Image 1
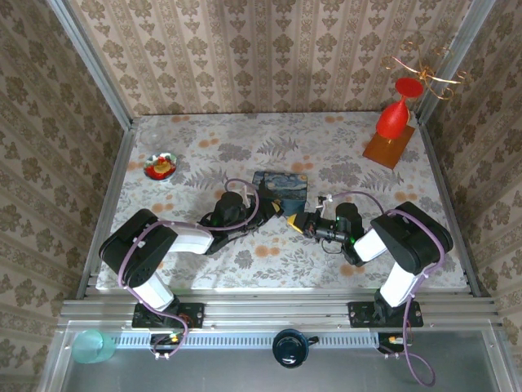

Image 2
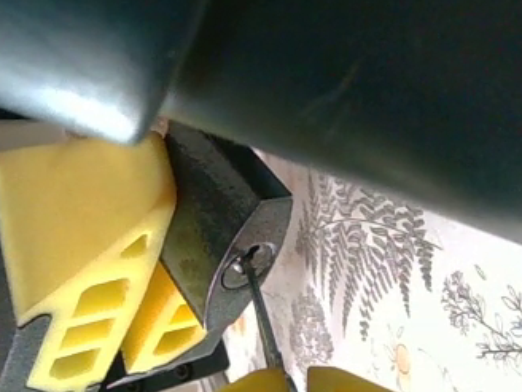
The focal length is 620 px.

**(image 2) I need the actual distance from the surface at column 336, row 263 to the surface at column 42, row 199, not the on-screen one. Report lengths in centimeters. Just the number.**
18.6

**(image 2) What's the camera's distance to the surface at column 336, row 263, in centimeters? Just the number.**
28.6

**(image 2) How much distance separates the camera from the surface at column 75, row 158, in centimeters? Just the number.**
11.8

